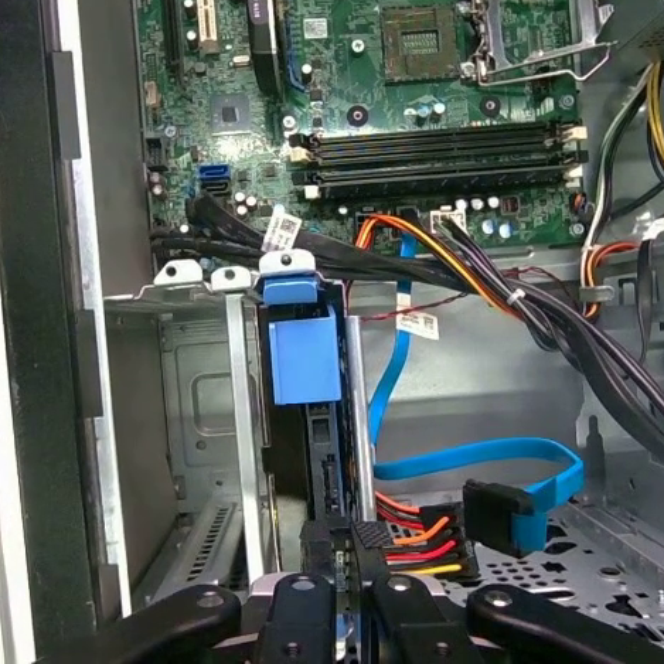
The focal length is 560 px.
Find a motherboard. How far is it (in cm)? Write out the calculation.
Position in the image: (329, 105)
Endpoints: (143, 116), (578, 116)
Span in pixels = 578 - 143 = 435 px
Actual span ~ 24.6 cm
Distance from the camera = focal length * actual span / span in pixels = 560 * 24.6 / 435 = 31.7 cm
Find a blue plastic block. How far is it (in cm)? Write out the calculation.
Position in the image: (303, 344)
Endpoints: (302, 321), (308, 403)
Span in pixels = sqrt((308 - 302)**2 + (403 - 321)**2) = 82 px
Actual span ~ 2.6 cm
Distance from the camera = focal length * actual span / span in pixels = 560 * 2.6 / 82 = 17.8 cm
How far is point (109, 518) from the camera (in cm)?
16.8
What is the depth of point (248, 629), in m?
0.10
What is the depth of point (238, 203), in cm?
31.1
